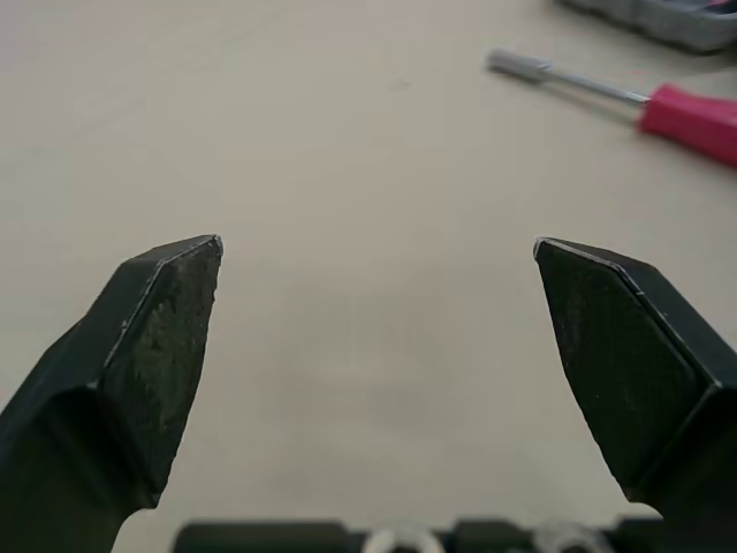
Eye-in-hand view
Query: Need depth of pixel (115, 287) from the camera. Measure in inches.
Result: about 2.6 inches
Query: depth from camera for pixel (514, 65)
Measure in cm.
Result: about 26.1 centimeters
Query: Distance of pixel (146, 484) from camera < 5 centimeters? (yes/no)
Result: no
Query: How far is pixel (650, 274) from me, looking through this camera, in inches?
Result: about 2.7 inches
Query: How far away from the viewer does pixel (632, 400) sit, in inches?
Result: about 2.6 inches
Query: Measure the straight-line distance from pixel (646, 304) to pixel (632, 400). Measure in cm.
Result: about 1.4 centimeters
